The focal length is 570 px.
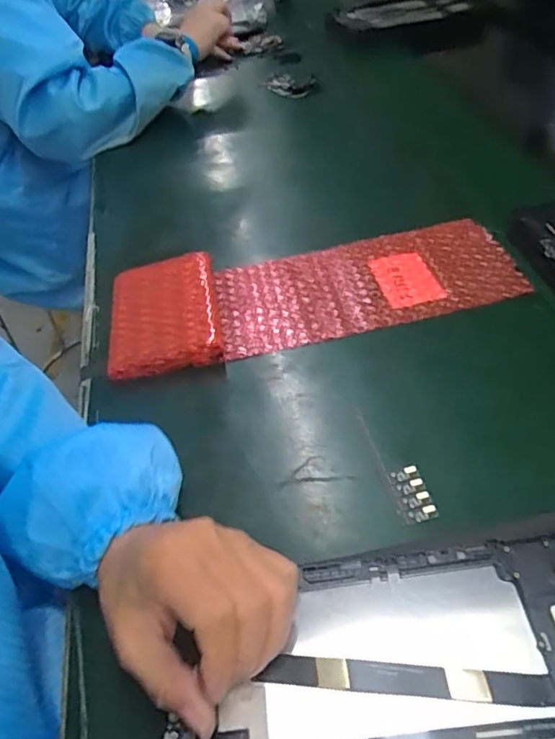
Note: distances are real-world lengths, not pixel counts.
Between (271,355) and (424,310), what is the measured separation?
13.3 centimetres

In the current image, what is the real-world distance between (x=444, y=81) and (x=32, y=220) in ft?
2.450

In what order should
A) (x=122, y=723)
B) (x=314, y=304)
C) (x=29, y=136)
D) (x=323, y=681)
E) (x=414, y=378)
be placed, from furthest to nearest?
(x=29, y=136) > (x=314, y=304) > (x=414, y=378) > (x=122, y=723) > (x=323, y=681)

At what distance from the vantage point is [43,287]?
101.7 centimetres

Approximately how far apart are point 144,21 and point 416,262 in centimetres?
73.1

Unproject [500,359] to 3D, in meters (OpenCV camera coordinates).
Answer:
(0.168, -0.007, 0.429)

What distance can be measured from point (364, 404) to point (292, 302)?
0.124 meters

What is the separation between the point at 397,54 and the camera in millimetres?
1027

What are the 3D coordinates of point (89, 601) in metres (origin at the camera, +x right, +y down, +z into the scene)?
(-0.111, 0.137, 0.336)

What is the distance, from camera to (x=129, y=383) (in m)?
0.455

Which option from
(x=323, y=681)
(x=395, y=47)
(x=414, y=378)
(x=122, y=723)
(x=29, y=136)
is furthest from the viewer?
(x=395, y=47)

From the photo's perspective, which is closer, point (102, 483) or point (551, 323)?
point (102, 483)

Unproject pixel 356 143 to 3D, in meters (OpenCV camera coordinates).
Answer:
(0.105, -0.300, 0.756)

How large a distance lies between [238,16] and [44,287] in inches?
23.71

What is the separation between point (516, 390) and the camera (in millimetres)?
413

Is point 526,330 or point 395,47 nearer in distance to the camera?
point 526,330

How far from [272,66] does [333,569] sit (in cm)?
86.9

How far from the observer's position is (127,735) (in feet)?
0.974

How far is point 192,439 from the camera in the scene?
41.7 centimetres

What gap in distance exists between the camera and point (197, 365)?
463mm

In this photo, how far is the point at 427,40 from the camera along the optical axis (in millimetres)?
1002

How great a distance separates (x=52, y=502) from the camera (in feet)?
1.026

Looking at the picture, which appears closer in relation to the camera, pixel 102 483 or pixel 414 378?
pixel 102 483
